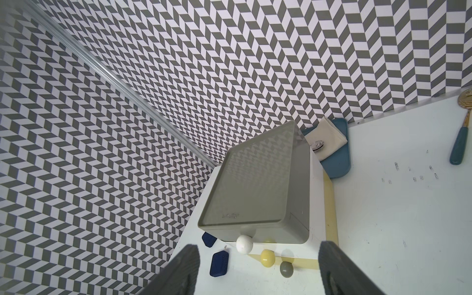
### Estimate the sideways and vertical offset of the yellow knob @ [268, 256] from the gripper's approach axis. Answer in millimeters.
35 millimeters to the right; 199 millimeters down

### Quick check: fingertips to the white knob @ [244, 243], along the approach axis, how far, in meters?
0.112 meters

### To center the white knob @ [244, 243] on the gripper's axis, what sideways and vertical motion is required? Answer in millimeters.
6 millimeters to the left; 146 millimeters down

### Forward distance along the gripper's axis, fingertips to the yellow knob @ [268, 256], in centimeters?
12.7 centimeters

